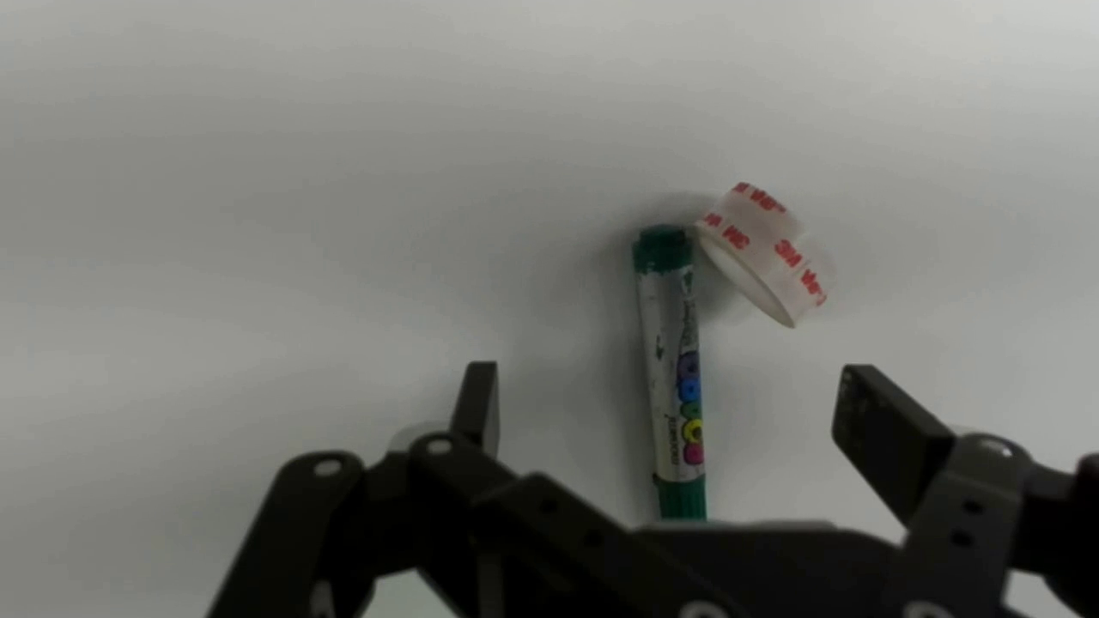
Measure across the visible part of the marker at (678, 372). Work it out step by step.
True size ≈ 1.7 cm
Edges: (647, 375), (699, 371)
Size in pixels = sqrt((699 - 647)^2 + (375 - 371)^2) = 52 px
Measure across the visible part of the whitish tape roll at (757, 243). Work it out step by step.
True size ≈ 4.2 cm
Edges: (717, 202), (820, 305)
Size in pixels = sqrt((820 - 717)^2 + (305 - 202)^2) = 146 px
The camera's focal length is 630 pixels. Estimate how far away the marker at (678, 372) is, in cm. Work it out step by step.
Depth = focal length * true size / size in pixels = 630 * 1.7 / 52 = 20.6 cm
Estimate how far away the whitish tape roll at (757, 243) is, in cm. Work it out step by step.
Depth = focal length * true size / size in pixels = 630 * 4.2 / 146 = 18.1 cm
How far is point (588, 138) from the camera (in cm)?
19.9
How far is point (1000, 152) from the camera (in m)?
0.22
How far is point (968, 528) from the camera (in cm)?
8.8
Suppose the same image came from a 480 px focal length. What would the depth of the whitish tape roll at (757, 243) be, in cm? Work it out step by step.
Depth = focal length * true size / size in pixels = 480 * 4.2 / 146 = 13.8 cm
